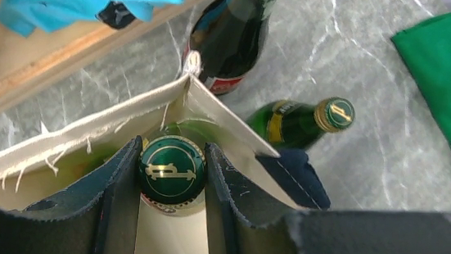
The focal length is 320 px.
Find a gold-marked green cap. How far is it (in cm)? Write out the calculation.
Pixel: (333, 112)
Edges: (334, 97), (334, 132)
Size in the image = 132 - 97 = 35 px
True size: about 2.7 cm
Distance from the camera = focal length * true size / size in the image = 320 * 2.7 / 35 = 24.7 cm
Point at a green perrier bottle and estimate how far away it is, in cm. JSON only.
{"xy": [286, 123], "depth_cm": 30.1}
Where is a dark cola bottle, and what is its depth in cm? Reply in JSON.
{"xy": [230, 31], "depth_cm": 21.1}
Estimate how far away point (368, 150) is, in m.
0.441
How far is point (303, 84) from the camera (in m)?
0.447
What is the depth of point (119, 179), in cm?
9.2
